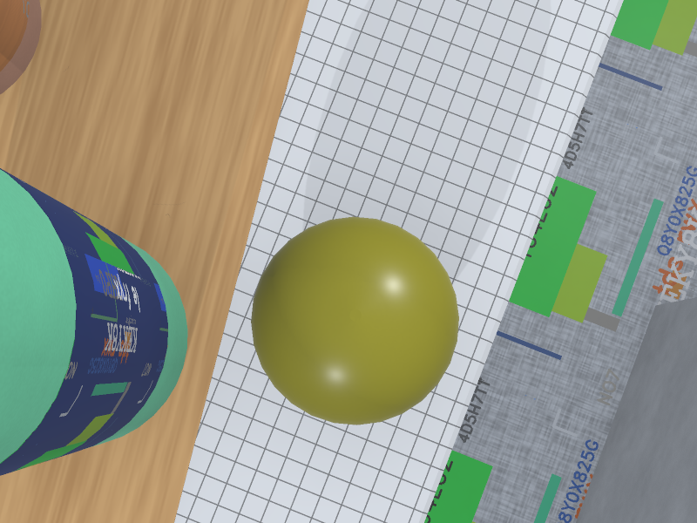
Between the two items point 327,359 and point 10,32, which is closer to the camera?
point 327,359

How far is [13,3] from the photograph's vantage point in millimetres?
346

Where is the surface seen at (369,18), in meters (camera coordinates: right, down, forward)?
(0.008, -0.089, 0.378)

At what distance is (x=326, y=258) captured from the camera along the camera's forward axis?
1.010 ft

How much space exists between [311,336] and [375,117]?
0.105 meters

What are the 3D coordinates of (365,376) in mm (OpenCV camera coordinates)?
(5, 34, 303)

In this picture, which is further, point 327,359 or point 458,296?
point 458,296

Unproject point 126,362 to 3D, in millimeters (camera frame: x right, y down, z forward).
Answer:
(-58, 26, 270)

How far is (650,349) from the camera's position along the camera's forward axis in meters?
1.209

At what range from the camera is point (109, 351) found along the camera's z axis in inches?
9.78

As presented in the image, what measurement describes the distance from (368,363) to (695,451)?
2.363ft

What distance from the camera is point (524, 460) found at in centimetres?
124.2

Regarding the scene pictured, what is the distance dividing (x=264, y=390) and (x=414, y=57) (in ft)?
0.432

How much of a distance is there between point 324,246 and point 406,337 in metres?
0.037

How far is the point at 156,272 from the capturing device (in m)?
0.338

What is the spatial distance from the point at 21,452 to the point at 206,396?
14.4 centimetres

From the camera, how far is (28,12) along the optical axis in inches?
14.23

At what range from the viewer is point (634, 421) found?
45.60 inches

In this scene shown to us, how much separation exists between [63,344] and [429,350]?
5.15 inches

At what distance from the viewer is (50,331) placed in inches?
7.81
